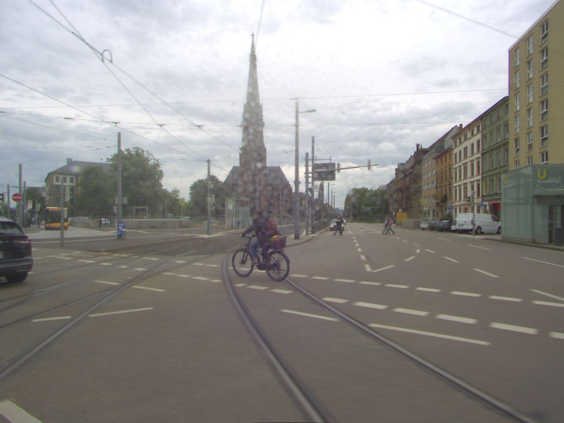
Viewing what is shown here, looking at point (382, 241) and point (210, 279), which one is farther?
point (382, 241)

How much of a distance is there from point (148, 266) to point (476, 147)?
194ft

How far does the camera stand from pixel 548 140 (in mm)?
36414

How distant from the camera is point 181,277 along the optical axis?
904 cm

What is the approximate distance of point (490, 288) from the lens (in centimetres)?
720

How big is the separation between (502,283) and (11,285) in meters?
11.1

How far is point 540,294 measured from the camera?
21.6 feet

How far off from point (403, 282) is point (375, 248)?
8.79 metres

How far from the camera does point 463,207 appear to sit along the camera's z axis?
62189mm

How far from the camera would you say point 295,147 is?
77.7 feet

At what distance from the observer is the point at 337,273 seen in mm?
9469

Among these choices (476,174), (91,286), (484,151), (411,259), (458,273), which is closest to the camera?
(91,286)

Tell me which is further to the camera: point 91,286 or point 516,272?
point 516,272

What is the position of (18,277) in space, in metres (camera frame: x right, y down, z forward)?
(-6.29, 1.53, 8.36)

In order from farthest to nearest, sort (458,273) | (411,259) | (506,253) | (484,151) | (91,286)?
1. (484,151)
2. (506,253)
3. (411,259)
4. (458,273)
5. (91,286)

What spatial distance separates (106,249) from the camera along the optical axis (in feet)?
54.2

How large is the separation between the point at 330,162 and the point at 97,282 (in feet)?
80.4

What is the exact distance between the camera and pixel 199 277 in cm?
894

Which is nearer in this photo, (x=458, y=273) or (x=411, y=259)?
(x=458, y=273)

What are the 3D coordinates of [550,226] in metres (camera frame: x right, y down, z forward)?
(14.77, 0.81, 18.77)

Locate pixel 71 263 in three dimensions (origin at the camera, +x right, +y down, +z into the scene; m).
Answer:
(-7.17, 1.69, 11.89)

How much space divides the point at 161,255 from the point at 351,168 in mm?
19810

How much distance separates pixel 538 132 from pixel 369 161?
23.1m
